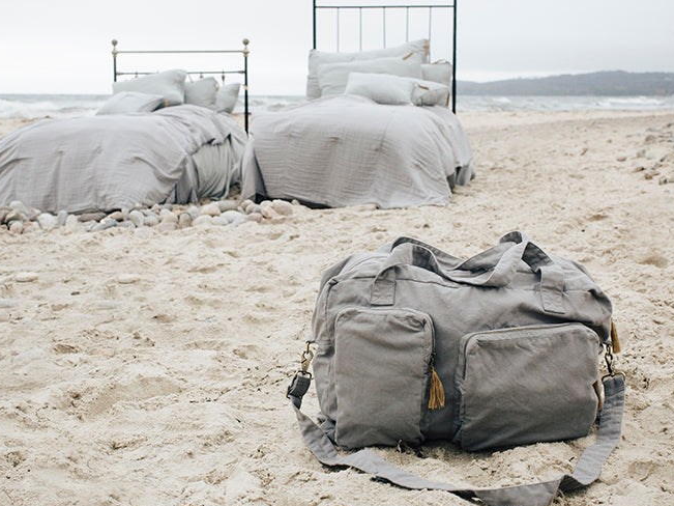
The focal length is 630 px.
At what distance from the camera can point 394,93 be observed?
4.27m

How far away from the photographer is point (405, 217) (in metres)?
3.07

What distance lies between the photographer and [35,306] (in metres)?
1.98

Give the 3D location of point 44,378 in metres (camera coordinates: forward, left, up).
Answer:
(1.49, 0.71, -0.30)

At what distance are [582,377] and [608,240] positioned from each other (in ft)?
4.86

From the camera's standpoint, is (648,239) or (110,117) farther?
(110,117)

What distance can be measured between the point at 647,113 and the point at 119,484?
13.6 m

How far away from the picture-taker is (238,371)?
155 cm

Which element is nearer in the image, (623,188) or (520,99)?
(623,188)

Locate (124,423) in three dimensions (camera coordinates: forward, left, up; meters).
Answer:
(1.30, 0.44, -0.36)

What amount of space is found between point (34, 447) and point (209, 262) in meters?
1.30

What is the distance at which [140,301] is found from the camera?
2.03 meters

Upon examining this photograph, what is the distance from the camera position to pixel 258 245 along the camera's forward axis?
2687 mm

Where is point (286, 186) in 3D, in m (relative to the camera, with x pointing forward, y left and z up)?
(3.59, 0.29, 0.38)

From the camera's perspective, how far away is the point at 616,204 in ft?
10.1

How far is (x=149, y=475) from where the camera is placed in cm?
111

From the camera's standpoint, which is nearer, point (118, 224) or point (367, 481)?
point (367, 481)

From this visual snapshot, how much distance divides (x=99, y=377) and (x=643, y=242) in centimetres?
202

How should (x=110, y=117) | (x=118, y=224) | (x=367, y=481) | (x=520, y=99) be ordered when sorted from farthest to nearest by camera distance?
(x=520, y=99) → (x=110, y=117) → (x=118, y=224) → (x=367, y=481)

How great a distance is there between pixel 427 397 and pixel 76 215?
2643mm

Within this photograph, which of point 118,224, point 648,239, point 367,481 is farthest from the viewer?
point 118,224

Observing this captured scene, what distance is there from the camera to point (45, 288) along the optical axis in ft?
7.12

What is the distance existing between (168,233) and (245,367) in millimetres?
1495
